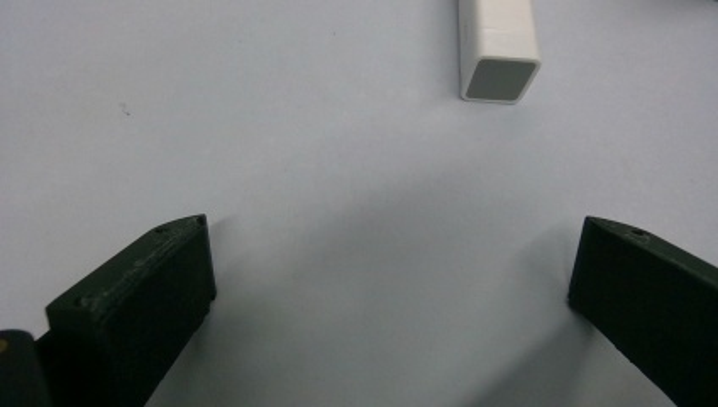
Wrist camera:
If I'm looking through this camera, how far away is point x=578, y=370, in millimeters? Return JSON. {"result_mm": 85}
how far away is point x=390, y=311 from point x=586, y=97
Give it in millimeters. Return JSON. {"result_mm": 101}
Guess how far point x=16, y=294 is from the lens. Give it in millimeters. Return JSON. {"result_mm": 101}
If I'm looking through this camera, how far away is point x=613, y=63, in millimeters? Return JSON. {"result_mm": 134}
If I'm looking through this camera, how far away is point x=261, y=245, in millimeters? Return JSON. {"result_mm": 106}
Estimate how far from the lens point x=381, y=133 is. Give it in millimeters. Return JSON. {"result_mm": 122}
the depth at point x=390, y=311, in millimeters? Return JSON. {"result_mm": 97}
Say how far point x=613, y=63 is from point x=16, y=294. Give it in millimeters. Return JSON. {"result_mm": 206}
